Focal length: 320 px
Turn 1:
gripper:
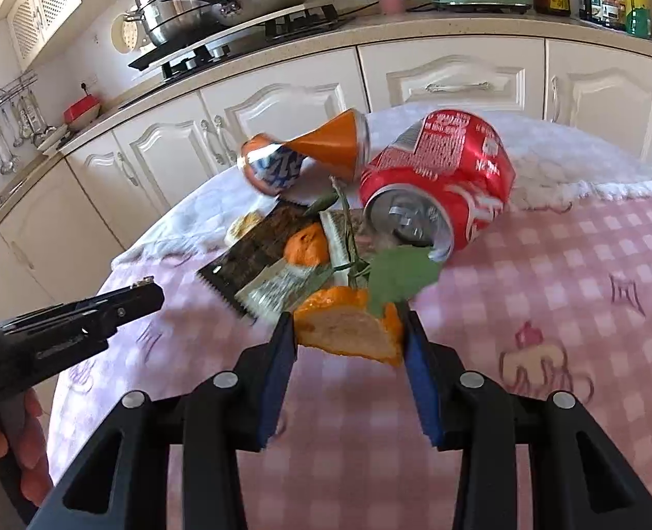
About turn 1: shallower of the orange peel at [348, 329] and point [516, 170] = The orange peel at [348, 329]
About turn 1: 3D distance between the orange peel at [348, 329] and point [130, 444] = 77 mm
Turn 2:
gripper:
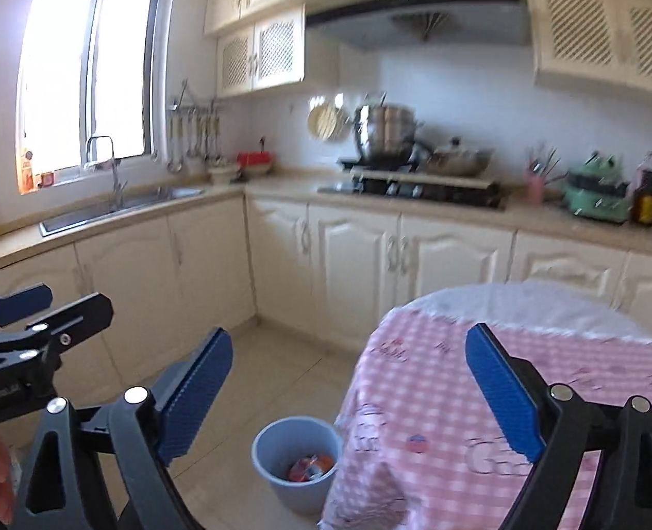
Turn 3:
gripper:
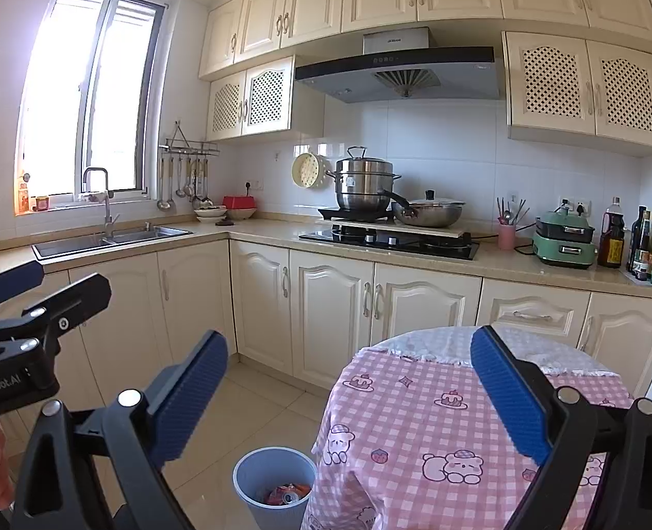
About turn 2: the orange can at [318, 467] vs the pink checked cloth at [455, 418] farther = The orange can
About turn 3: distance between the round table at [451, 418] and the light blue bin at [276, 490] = 714 mm
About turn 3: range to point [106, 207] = 1358 mm
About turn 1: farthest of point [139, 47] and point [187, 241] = Point [139, 47]
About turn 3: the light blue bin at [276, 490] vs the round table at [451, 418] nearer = The round table
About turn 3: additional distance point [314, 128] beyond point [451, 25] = 791 mm
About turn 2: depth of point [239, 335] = 1677 mm
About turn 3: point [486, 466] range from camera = 310 mm
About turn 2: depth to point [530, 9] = 708 mm
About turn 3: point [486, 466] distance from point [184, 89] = 2301 mm
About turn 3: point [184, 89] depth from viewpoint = 1720 mm
